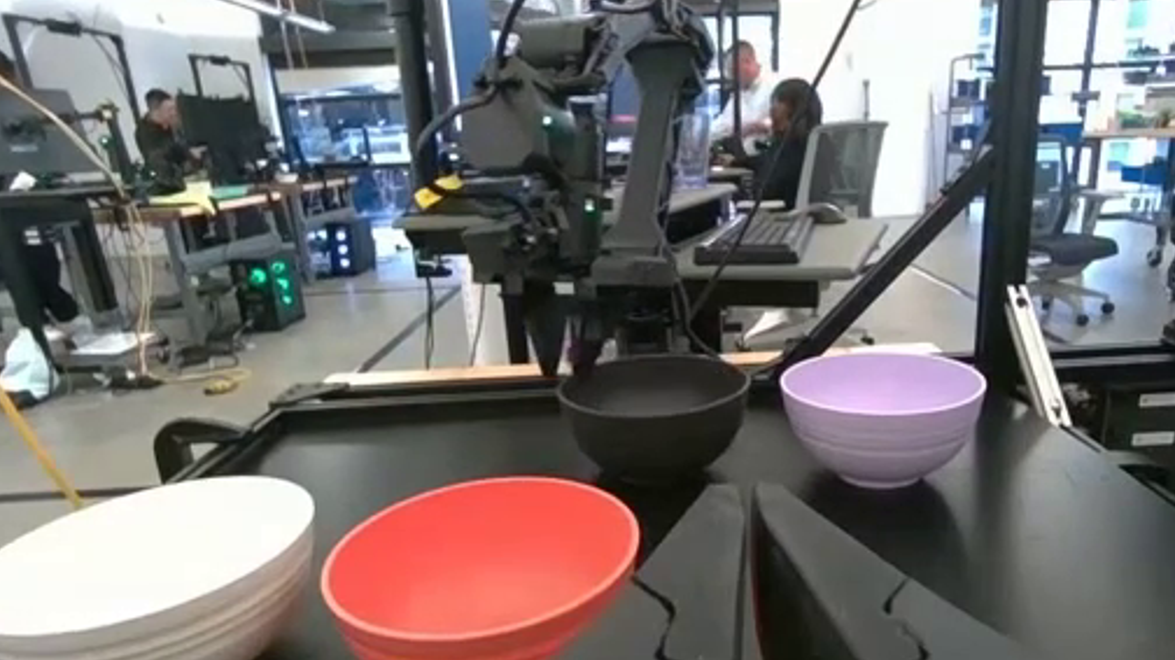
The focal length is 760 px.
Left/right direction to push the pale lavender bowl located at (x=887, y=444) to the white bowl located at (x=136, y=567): left.
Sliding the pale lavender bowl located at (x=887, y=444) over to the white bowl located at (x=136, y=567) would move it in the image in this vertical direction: down.
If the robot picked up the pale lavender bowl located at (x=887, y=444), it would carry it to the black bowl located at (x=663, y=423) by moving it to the left in the frame.
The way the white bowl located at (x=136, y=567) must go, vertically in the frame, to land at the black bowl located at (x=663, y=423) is up.
